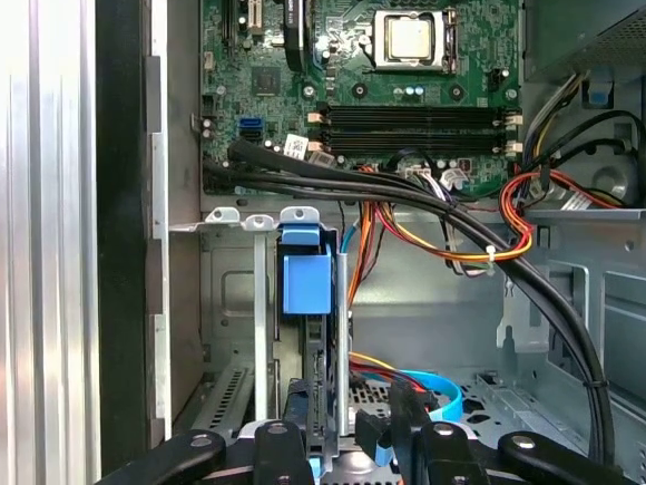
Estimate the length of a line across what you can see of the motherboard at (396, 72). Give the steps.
Physical span ≈ 24.5 cm
Edges: (202, 72), (518, 72)
Span in the image = 518 − 202 = 316 px
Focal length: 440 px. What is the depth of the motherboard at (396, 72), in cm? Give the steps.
Depth = focal length × physical span ÷ span in the image = 440 × 24.5 ÷ 316 = 34.1 cm
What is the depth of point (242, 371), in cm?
33.2
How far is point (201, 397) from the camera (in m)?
0.301
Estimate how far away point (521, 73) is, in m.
0.352
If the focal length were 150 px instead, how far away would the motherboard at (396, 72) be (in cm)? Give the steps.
Depth = focal length × physical span ÷ span in the image = 150 × 24.5 ÷ 316 = 11.6 cm
